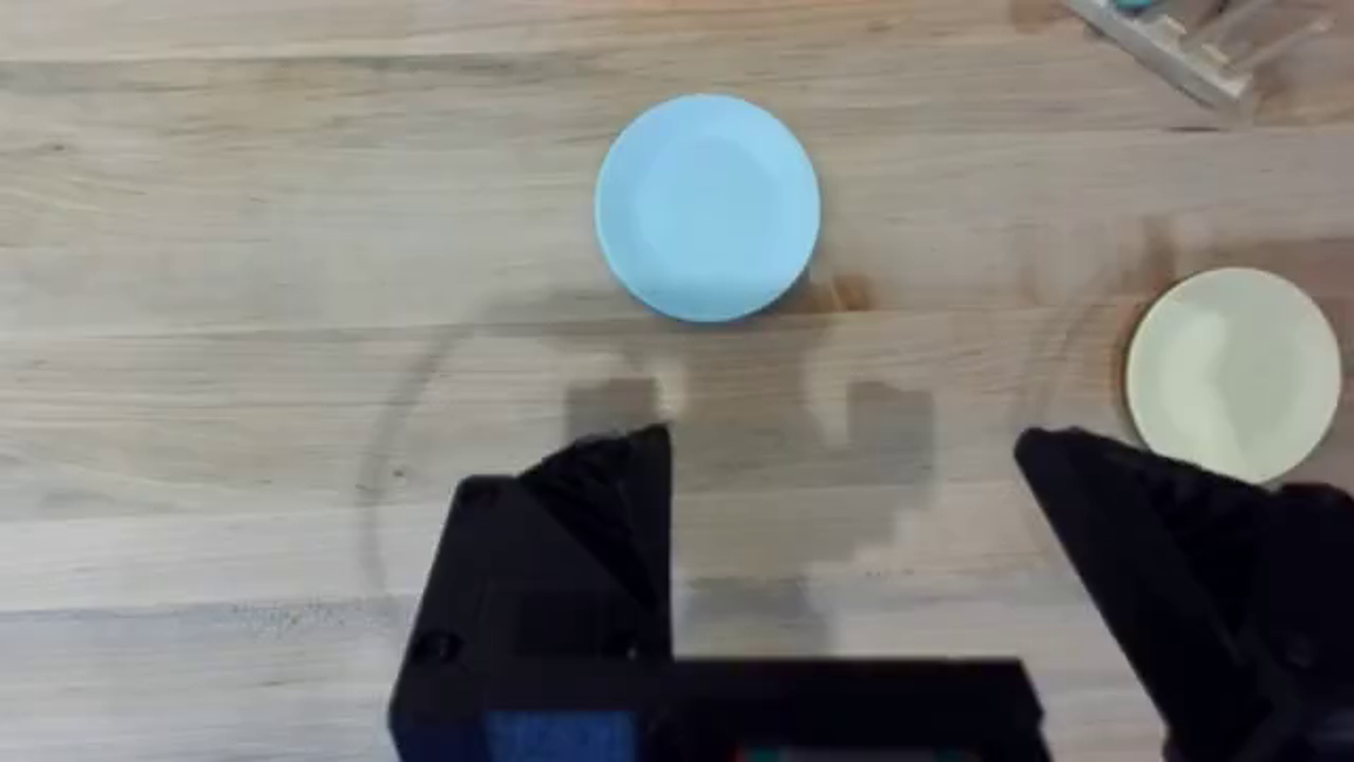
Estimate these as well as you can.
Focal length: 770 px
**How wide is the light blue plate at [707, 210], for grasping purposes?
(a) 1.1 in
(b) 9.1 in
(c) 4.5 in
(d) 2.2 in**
c

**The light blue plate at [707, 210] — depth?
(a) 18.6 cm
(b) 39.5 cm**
b

